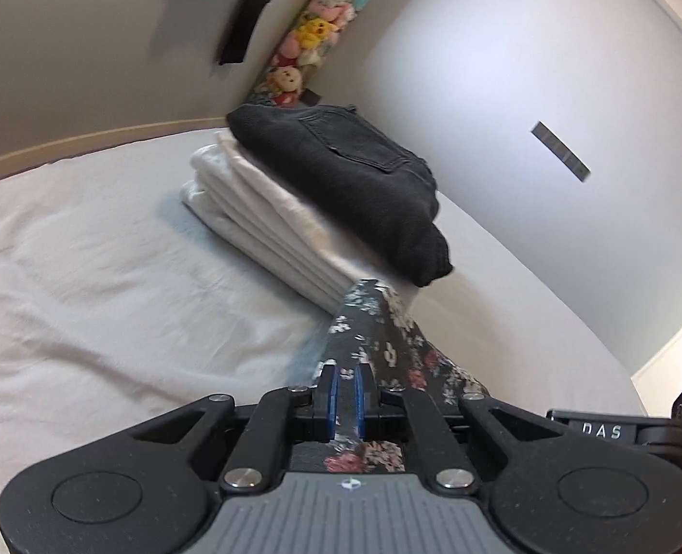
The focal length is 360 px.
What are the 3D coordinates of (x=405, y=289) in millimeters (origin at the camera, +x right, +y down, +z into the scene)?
(63, 12, 349)

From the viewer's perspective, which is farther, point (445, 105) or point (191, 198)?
point (445, 105)

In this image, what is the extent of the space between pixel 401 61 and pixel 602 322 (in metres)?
2.149

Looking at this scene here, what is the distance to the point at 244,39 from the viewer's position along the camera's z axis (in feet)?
4.539

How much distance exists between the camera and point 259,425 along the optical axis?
0.081 meters

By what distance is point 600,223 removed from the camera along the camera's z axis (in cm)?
178.1

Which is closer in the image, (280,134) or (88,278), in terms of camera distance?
(88,278)

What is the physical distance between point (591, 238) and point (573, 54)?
114.3 centimetres

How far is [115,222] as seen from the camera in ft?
0.945

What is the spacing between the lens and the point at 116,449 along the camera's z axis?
2.41 inches

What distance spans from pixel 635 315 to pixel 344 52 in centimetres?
262.1

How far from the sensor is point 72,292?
0.695 ft

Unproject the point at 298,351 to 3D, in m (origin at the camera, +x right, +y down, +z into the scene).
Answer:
(-0.037, 0.066, 0.310)

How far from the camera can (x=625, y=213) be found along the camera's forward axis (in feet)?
5.593

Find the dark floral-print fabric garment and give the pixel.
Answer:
(387, 337)

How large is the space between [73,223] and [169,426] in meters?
0.277

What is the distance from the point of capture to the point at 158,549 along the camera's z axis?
38mm

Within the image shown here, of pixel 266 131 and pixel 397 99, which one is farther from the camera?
pixel 397 99
